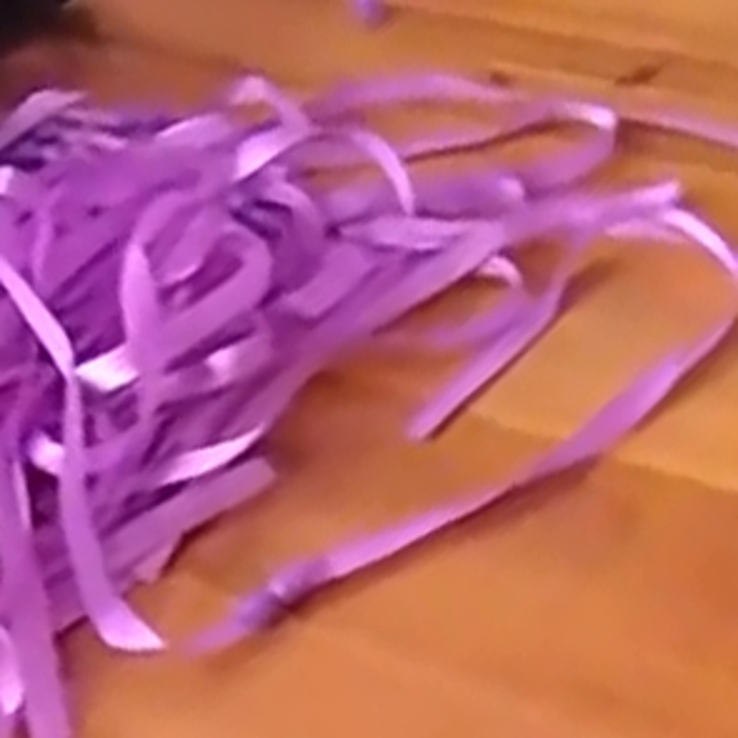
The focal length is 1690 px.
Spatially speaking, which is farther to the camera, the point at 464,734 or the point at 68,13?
the point at 68,13

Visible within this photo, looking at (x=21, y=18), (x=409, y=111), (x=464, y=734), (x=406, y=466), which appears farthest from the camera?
(x=21, y=18)

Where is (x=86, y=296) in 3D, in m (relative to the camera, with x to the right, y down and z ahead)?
(-0.088, -0.023, 0.524)

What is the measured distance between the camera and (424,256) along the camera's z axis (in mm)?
515

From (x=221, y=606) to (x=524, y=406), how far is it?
105 millimetres

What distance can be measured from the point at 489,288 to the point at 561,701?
5.44 inches

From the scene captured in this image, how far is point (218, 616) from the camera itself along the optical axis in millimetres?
435

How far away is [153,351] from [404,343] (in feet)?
0.247

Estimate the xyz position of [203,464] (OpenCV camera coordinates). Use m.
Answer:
(-0.045, 0.026, 0.463)

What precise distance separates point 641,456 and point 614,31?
0.714 feet

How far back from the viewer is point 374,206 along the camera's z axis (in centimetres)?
53.9

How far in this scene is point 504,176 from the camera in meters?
0.542

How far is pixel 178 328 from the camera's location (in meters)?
0.473

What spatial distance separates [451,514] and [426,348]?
0.062 m

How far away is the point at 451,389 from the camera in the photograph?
1.592 feet

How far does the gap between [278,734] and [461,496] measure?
8.1 centimetres

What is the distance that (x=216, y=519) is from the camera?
464 millimetres

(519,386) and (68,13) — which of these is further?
(68,13)

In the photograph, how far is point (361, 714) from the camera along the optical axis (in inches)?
16.57

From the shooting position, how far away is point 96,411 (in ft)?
1.558

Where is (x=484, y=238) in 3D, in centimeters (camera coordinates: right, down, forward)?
(3.6, -4.0, 51.9)

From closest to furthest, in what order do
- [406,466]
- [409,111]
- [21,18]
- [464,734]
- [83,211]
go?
[464,734]
[406,466]
[83,211]
[409,111]
[21,18]
